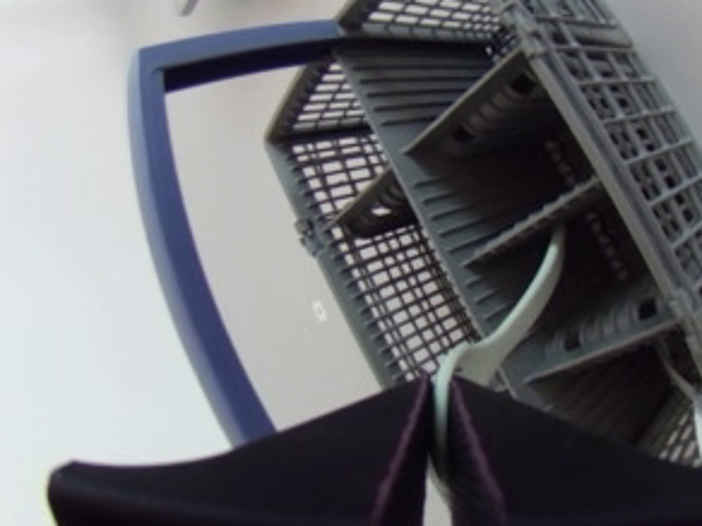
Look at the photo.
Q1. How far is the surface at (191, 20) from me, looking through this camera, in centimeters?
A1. 56.7 centimeters.

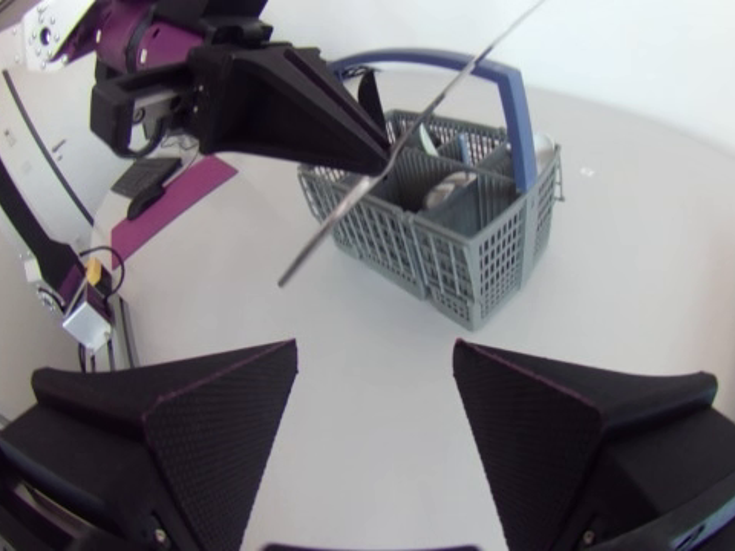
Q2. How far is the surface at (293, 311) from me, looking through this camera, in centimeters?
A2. 37.6 centimeters.

